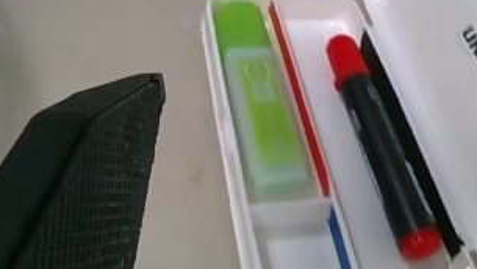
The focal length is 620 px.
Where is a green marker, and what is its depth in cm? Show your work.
Pixel: (272, 150)
Opposite edges: (232, 105), (284, 91)
Size in the image = √((284 - 232)² + (105 - 91)²) = 54 px
Actual size ≈ 2.4 cm
Distance from the camera = focal length · actual size / size in the image = 620 · 2.4 / 54 = 27.6 cm
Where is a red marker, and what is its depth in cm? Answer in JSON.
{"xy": [412, 221], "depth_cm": 23.9}
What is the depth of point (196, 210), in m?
0.241
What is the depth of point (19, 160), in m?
0.067
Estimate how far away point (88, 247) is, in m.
0.070
